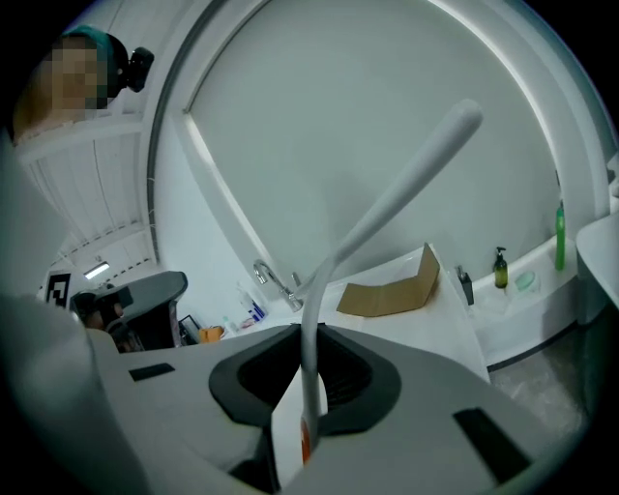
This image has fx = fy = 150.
### How much farther away does point (250, 330) sit than point (323, 283)? Reply in plain English.
About 566 mm further away.

### How much farther away does point (210, 338) sit than point (333, 149)? Reply in plain English.
About 878 mm further away.

### How much farther away does point (191, 250) sit than point (233, 276)? Reply in plain English.
About 228 mm further away.

### How far back from the lens is point (232, 282)? Reply in plain English.
It's about 891 mm away.

